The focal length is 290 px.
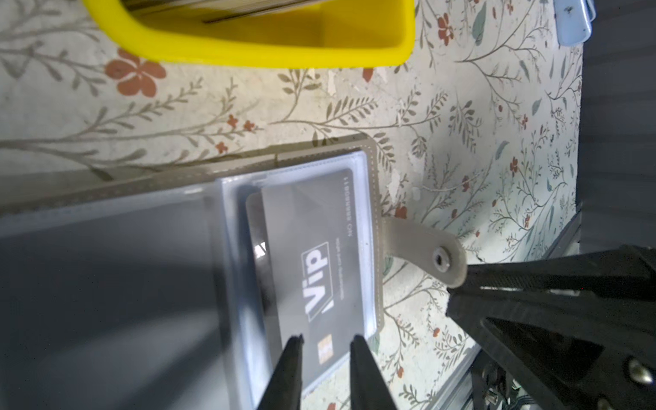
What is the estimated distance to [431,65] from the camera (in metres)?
0.18

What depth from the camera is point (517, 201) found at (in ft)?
0.98

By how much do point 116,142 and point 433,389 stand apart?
255 millimetres

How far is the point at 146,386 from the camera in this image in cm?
8.8

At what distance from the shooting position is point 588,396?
4.86 inches

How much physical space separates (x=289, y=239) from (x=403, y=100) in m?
0.10

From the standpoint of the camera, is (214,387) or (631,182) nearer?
(214,387)

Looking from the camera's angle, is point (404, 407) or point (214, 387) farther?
point (404, 407)

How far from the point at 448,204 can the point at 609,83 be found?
433 millimetres

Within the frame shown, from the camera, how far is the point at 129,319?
0.08 meters

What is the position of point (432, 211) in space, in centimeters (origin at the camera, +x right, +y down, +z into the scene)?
(7.2, 0.4, 19.9)

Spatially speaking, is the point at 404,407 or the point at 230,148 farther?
the point at 404,407

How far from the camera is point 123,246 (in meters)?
0.08

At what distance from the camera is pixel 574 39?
0.32 meters

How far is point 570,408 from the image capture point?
0.12m

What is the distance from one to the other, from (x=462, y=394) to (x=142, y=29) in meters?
0.33

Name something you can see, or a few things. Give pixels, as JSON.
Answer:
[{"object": "card holder", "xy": [416, 239]}, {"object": "yellow tray", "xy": [269, 52]}]

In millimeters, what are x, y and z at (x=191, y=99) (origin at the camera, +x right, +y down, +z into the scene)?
(-46, -33, 95)
